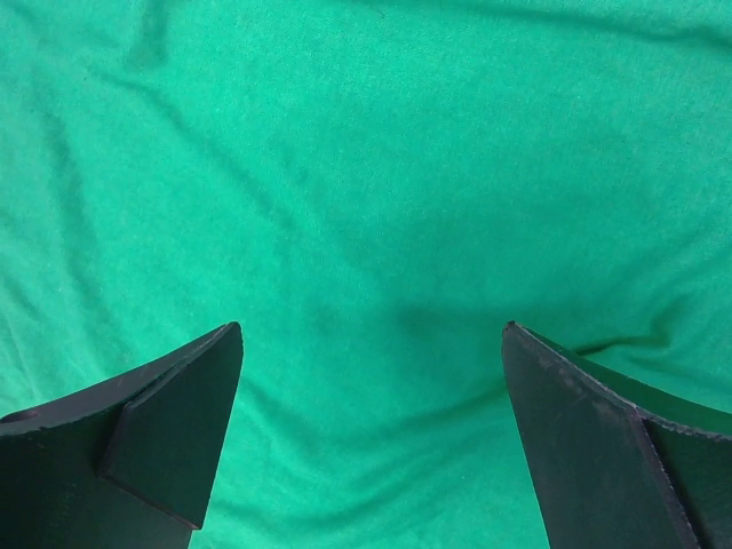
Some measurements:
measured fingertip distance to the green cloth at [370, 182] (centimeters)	7.3
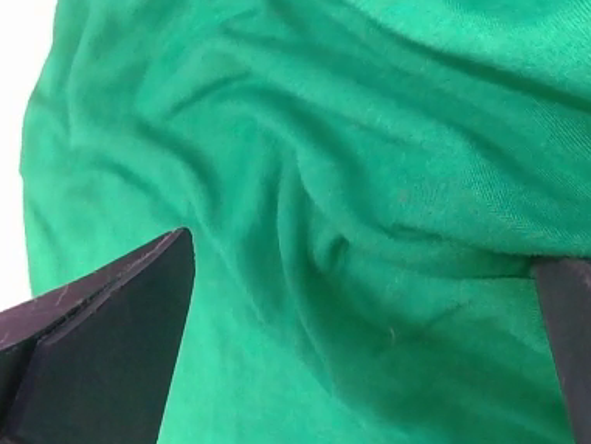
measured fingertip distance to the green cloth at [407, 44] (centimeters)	5.5
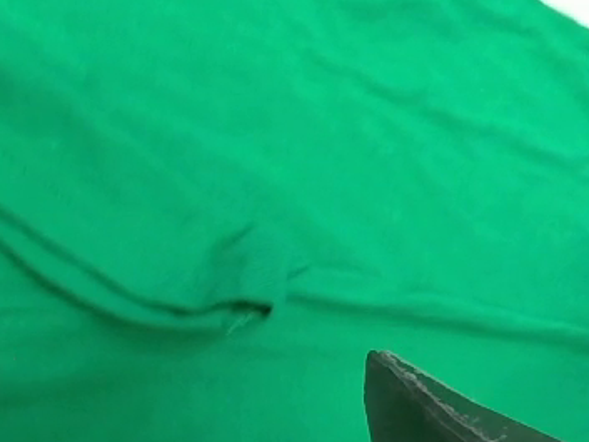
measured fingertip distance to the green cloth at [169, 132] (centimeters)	11.3
